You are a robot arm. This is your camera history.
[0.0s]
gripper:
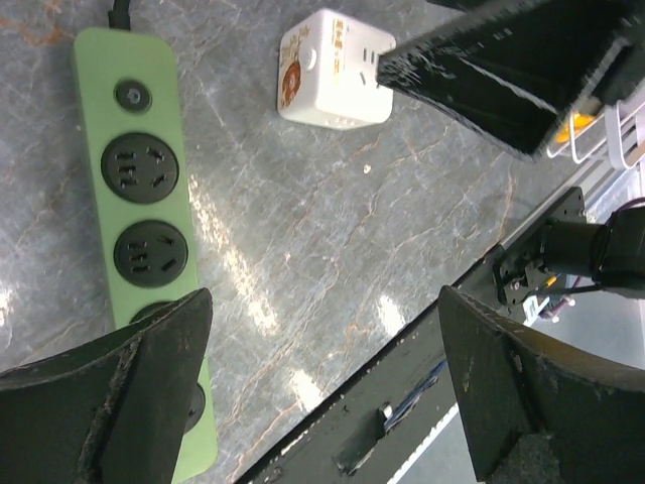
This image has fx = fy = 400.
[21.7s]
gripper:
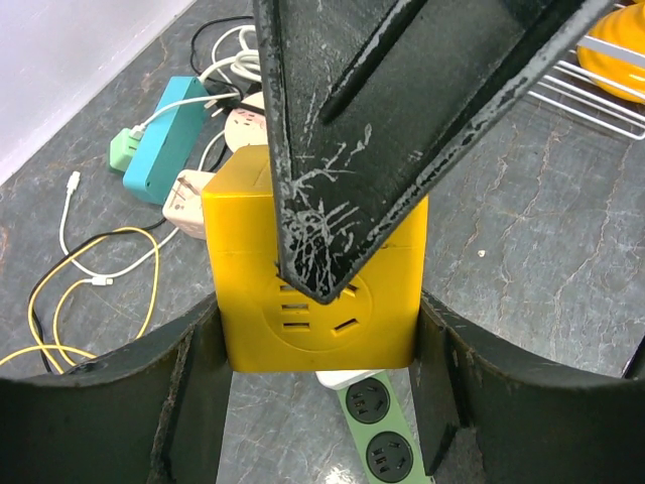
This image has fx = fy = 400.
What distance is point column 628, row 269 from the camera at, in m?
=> 0.361
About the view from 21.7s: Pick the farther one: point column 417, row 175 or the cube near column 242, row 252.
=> cube near column 242, row 252
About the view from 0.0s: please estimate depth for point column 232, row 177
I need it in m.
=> 0.259
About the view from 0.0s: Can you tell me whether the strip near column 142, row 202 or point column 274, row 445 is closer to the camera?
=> strip near column 142, row 202
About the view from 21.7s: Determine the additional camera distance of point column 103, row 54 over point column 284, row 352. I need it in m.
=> 0.445
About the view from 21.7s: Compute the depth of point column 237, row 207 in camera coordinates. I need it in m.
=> 0.099
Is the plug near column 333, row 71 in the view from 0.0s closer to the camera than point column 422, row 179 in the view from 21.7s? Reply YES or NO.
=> NO.
